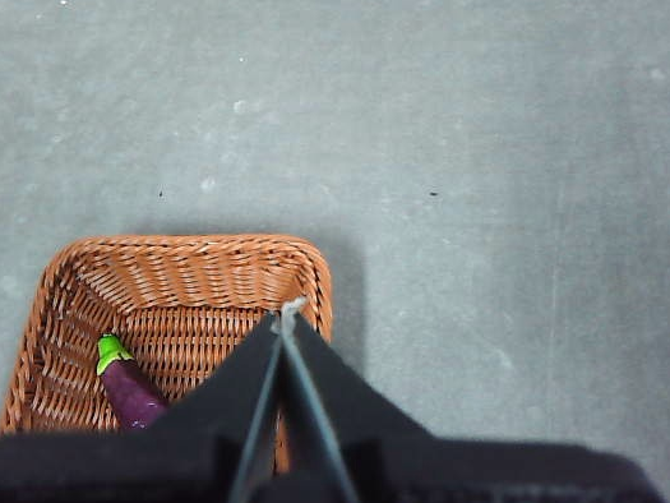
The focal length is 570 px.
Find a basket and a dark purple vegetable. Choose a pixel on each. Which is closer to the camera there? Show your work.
Basket: at (178, 278), depth ≈ 40.2 cm
Dark purple vegetable: at (132, 392), depth ≈ 35.7 cm
Depths: 35.7 < 40.2
Answer: dark purple vegetable
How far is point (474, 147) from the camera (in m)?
0.47
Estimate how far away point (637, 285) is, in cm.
40.2
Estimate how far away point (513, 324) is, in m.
0.40
